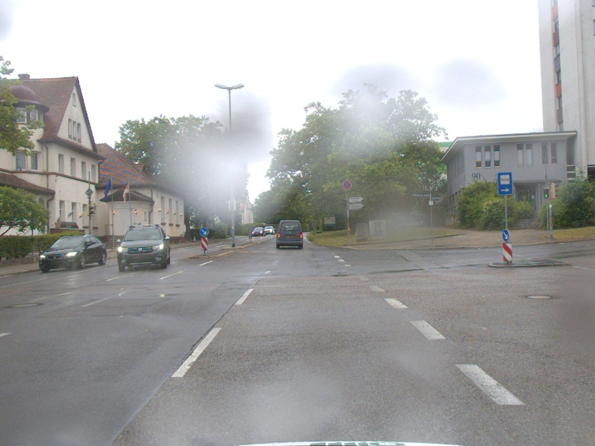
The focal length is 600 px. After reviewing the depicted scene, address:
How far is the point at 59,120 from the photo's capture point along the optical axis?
48.8 meters

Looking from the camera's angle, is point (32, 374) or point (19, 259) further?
point (19, 259)

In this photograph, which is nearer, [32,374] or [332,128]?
[32,374]

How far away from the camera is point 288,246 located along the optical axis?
1559 inches

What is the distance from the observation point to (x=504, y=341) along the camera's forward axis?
7.88m

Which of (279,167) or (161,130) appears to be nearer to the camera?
(279,167)

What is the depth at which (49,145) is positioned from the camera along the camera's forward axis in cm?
4651

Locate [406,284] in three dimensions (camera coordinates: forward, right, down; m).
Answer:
(15.40, 2.82, 1.53)

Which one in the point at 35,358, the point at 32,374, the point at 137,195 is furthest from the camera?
the point at 137,195

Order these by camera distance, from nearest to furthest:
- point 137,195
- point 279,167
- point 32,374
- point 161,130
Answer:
point 32,374 < point 137,195 < point 279,167 < point 161,130

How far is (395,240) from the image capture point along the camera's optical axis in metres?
42.8

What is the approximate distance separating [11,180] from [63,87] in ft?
34.9

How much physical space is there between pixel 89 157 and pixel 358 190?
76.6ft

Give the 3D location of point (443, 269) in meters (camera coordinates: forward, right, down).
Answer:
(20.44, 5.01, 1.51)

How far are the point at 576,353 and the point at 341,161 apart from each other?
40.7 metres

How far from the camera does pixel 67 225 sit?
4855 centimetres

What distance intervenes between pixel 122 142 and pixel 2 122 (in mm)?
47383

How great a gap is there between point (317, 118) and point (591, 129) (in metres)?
26.8

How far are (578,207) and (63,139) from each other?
39686mm

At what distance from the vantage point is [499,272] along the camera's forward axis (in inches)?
726

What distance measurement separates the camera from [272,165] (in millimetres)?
62200

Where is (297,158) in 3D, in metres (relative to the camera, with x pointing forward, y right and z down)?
(60.79, 0.01, -6.22)

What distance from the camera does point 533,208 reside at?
48013 mm
